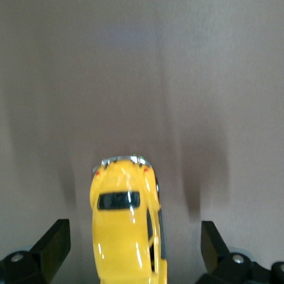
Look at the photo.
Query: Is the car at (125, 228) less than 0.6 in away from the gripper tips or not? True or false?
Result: false
